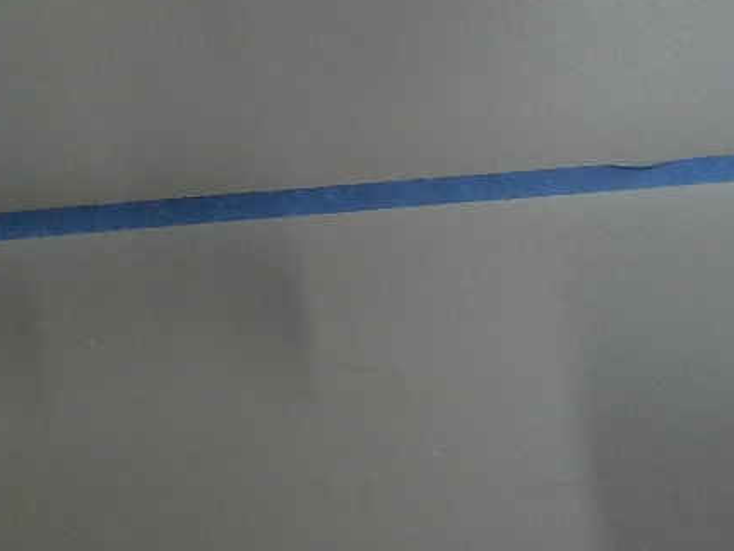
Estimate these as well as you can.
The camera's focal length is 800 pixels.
| the point at (529,211) camera range | 29.9 centimeters |
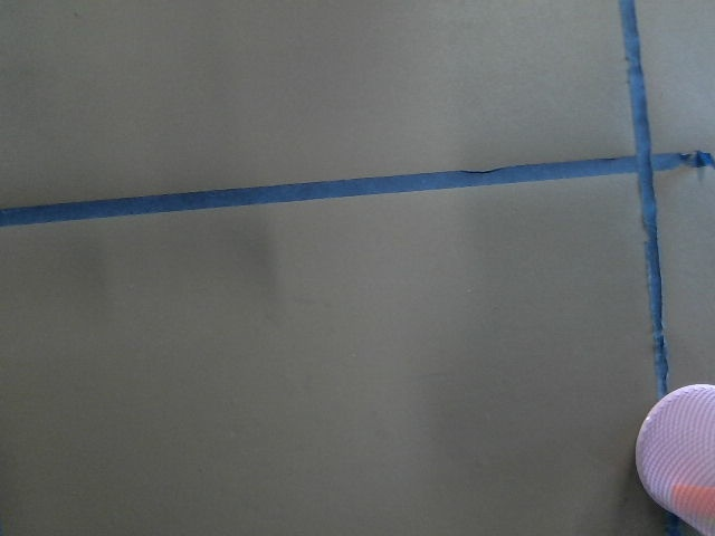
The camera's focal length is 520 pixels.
| the point at (273,322) camera range | 30.2 centimeters |
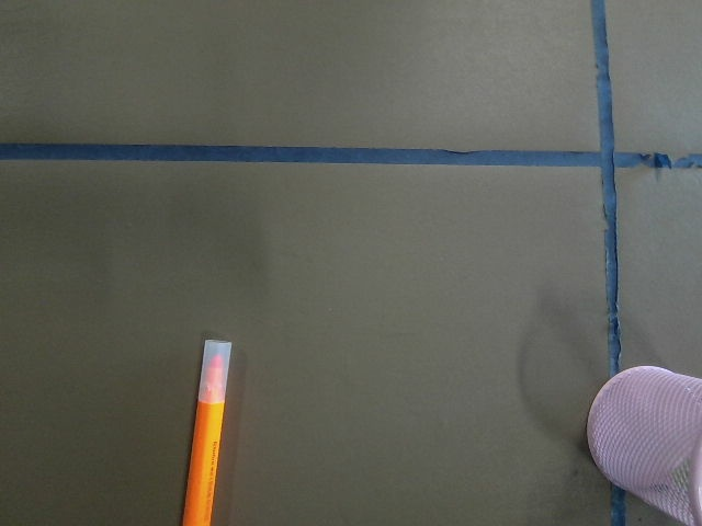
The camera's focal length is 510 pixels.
| the point at (51,206) camera range | 31.0 centimeters |
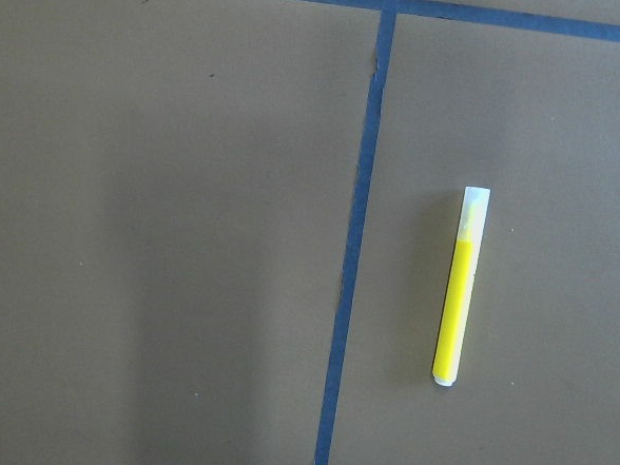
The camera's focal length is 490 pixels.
| the point at (211,295) camera range | 33.9 centimeters |
